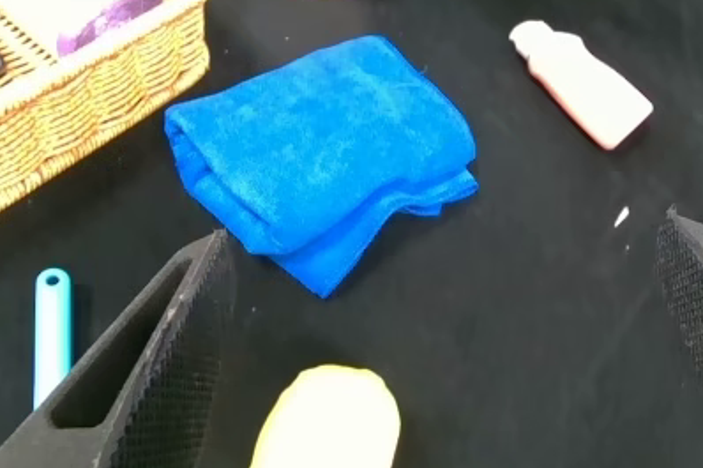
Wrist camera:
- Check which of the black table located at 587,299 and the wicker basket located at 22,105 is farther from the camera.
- the black table
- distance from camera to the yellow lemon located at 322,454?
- It's roughly 23.8 centimetres from the lens.
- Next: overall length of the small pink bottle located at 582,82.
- It's about 11.5 centimetres long.
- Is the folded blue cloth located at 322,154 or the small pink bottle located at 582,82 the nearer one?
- The closer one is the folded blue cloth.
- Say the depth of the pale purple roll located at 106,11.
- 29.4 centimetres or so.
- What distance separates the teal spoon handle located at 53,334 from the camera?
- Around 26.3 centimetres.
